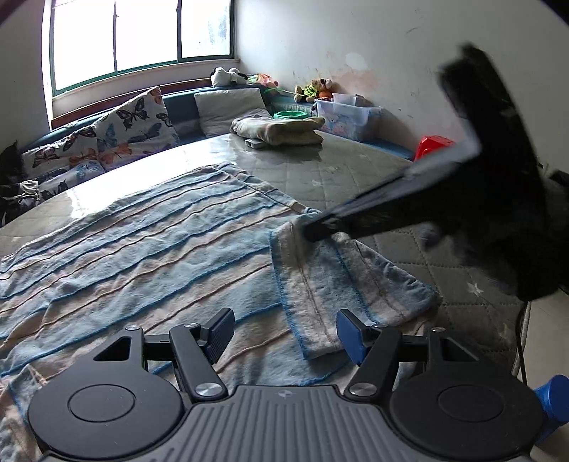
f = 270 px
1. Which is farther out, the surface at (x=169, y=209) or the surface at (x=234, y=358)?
The surface at (x=169, y=209).
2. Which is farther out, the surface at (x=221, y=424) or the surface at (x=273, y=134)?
The surface at (x=273, y=134).
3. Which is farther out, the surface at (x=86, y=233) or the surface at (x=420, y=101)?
The surface at (x=420, y=101).
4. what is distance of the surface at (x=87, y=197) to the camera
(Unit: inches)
14.6 inches.
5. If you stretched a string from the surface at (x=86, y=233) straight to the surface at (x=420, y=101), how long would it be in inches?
75.1 inches.
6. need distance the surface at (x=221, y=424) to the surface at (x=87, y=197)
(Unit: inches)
19.4 inches.
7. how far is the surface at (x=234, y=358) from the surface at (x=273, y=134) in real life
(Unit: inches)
18.2 inches.
